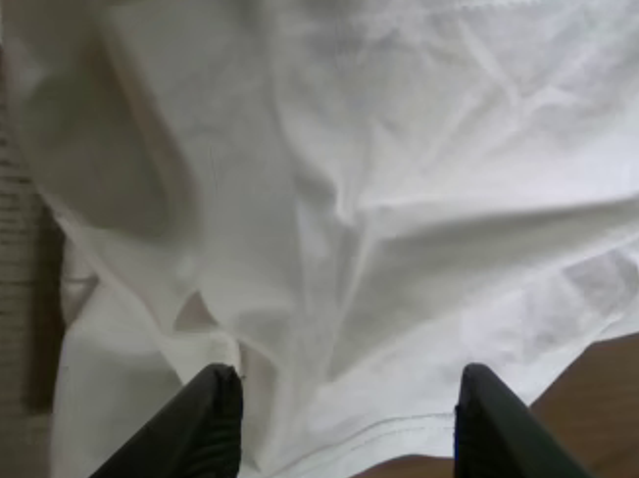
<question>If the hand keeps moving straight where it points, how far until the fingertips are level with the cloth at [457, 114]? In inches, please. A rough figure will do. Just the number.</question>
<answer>3</answer>
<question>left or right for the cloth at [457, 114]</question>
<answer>right</answer>
